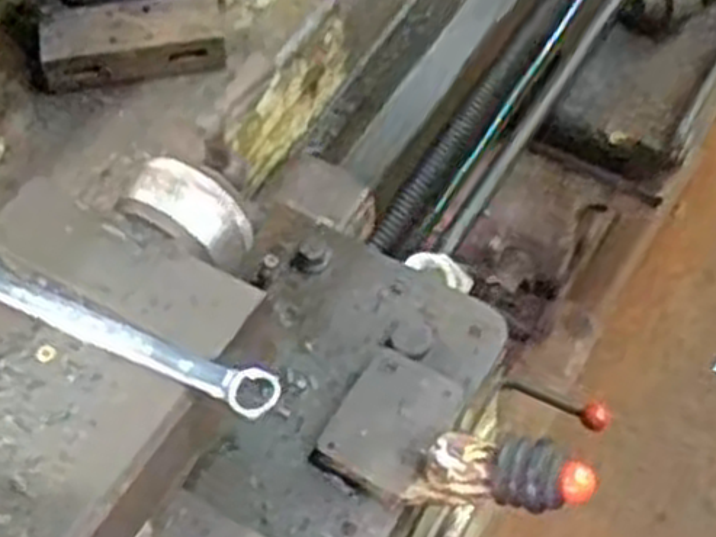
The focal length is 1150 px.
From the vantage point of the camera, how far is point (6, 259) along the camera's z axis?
55.9cm

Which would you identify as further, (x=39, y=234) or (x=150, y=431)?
(x=39, y=234)

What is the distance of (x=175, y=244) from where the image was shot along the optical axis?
1.848ft

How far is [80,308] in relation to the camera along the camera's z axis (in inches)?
21.43

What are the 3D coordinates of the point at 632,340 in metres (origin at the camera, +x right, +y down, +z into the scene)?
(0.390, 0.103, 1.633)

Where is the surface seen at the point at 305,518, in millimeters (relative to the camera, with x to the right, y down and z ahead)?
(-28, 133, 611)

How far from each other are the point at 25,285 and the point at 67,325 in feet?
0.105

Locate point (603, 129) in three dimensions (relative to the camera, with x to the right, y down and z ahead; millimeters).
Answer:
(286, -161, 1344)

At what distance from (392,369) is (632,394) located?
41.00 inches

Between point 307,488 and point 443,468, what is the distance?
80mm

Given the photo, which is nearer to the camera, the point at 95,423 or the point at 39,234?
the point at 95,423

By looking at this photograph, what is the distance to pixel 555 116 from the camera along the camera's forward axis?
1335mm

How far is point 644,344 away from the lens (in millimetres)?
1638

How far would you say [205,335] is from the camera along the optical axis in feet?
1.766

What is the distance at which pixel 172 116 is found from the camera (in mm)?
727

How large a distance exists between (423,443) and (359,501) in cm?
4.7

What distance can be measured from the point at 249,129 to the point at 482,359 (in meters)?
0.217

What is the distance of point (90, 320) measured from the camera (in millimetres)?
541

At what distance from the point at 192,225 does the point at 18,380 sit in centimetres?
11.2

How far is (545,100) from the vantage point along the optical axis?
4.229 ft
